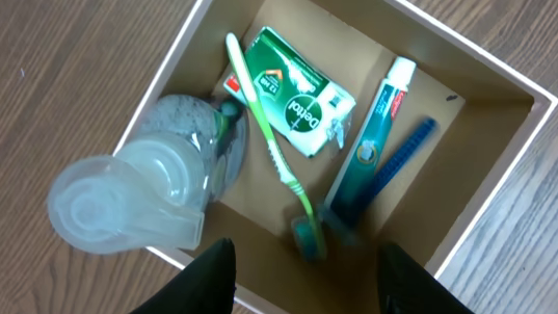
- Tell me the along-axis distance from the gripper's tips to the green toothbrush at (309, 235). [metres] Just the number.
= 0.14
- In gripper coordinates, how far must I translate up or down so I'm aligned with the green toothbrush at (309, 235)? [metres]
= 0.12 down
